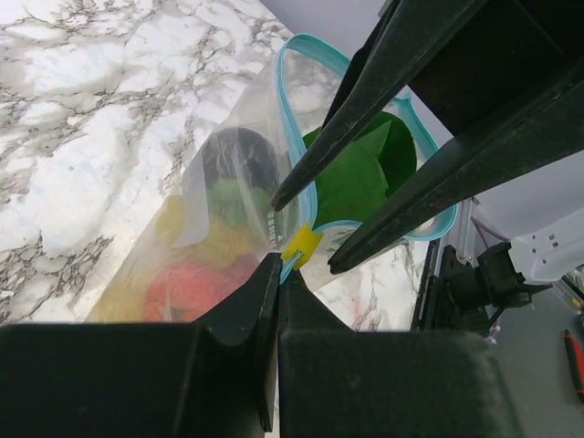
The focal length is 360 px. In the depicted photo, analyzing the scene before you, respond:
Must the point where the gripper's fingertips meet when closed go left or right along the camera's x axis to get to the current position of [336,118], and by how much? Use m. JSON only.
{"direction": "right", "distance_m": 0.018}

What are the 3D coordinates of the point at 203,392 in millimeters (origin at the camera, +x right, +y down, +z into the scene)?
(-11, 20, 41)

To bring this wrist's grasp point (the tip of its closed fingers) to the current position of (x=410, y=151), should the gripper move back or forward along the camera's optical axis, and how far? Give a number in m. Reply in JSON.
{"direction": "forward", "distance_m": 0.093}

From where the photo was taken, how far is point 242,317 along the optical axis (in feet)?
0.28

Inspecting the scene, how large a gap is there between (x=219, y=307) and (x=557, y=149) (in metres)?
0.09

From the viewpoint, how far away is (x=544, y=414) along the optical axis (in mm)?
605

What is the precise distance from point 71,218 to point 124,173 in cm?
7.3

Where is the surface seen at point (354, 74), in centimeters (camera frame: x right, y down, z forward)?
(2.3, -5.8, 13.8)

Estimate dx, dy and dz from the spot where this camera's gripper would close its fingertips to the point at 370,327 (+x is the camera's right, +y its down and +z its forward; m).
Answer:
(0.109, 0.120, 0.329)

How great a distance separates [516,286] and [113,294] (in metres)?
0.49

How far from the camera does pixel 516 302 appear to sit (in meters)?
0.50

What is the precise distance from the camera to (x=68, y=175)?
343 mm

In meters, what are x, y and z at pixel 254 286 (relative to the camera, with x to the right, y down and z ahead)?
(-0.012, 0.019, 0.107)

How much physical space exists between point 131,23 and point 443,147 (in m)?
0.51

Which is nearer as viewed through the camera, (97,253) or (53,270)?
(53,270)

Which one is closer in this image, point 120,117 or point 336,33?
point 120,117

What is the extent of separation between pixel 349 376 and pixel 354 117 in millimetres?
82

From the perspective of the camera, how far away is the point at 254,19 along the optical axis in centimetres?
64.5

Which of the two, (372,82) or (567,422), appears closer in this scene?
(372,82)

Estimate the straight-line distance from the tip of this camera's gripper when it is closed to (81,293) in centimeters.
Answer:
24.1

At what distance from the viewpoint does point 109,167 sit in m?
0.37

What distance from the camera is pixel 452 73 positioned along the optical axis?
0.13m

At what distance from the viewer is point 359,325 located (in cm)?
46.6

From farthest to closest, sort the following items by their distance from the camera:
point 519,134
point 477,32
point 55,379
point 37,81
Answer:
point 37,81, point 477,32, point 519,134, point 55,379

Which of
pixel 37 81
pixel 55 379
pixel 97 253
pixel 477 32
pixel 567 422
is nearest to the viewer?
pixel 55 379

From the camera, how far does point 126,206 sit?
36.2 centimetres
